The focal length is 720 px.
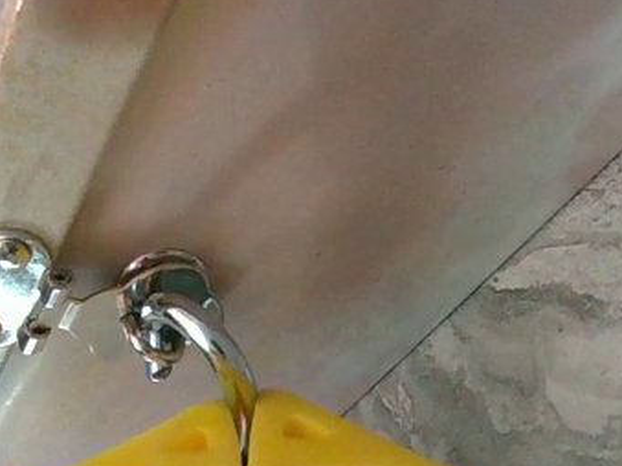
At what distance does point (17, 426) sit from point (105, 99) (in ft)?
0.237

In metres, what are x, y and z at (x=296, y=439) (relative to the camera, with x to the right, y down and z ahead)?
(-0.002, 0.023, 0.082)

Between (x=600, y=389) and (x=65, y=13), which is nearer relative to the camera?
(x=65, y=13)

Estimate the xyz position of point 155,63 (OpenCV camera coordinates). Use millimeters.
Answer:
(-17, -18, 74)

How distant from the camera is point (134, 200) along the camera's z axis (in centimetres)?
8.8

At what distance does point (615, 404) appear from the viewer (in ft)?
0.337

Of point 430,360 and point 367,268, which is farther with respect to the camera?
point 430,360

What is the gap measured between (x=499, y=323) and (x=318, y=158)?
49 mm

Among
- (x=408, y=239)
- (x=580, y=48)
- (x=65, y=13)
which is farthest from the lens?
(x=408, y=239)

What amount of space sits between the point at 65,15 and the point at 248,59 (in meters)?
0.020

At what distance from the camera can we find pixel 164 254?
96 mm

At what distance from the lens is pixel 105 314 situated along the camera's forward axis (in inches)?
4.10

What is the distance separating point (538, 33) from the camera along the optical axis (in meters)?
0.086

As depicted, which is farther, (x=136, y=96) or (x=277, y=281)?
(x=277, y=281)

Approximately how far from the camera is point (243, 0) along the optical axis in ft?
0.235

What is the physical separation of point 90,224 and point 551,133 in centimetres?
6.3

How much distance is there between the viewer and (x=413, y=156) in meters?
0.096

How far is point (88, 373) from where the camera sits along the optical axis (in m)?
0.114

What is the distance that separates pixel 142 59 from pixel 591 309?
0.073 m

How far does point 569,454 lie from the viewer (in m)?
0.107

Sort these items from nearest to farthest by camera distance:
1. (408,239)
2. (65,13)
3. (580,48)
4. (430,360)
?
(65,13) < (580,48) < (408,239) < (430,360)

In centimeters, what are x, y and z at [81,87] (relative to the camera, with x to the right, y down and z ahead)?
(-2.4, -1.6, 7.3)
